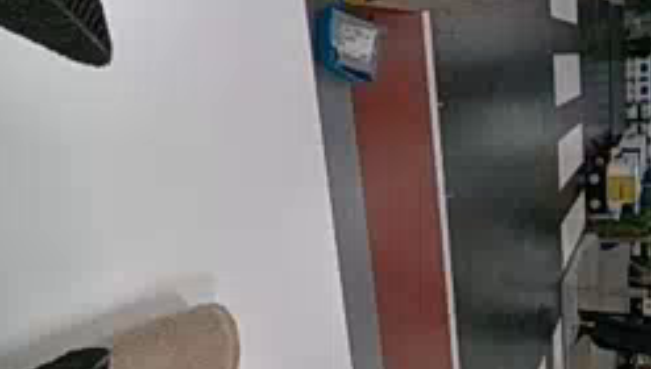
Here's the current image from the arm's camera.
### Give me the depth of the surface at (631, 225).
Looks like 799.8 centimeters.

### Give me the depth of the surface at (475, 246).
Looks like 358.8 centimeters.

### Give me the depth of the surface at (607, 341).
Looks like 646.1 centimeters.

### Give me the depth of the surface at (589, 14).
Looks like 832.5 centimeters.

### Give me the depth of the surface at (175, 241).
Looks like 38.8 centimeters.

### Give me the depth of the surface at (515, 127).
Looks like 453.4 centimeters.

